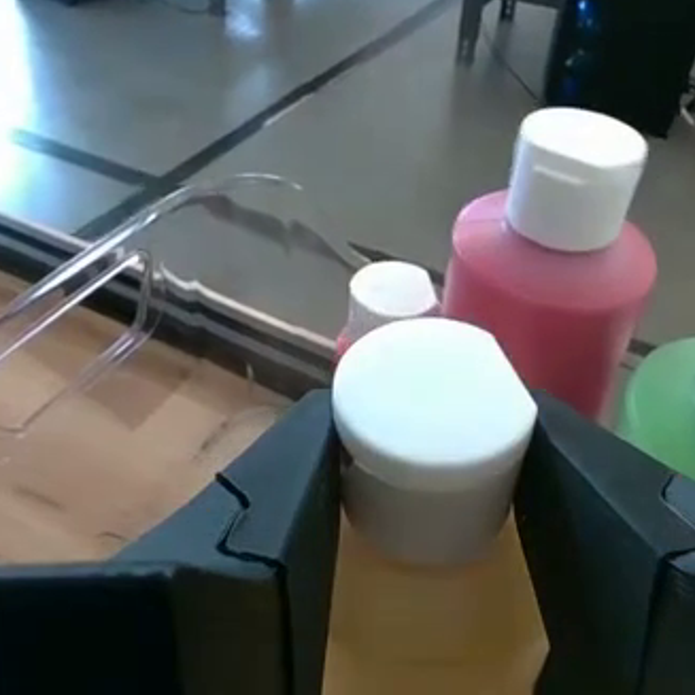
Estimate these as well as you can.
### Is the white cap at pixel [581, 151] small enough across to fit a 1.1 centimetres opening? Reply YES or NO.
NO

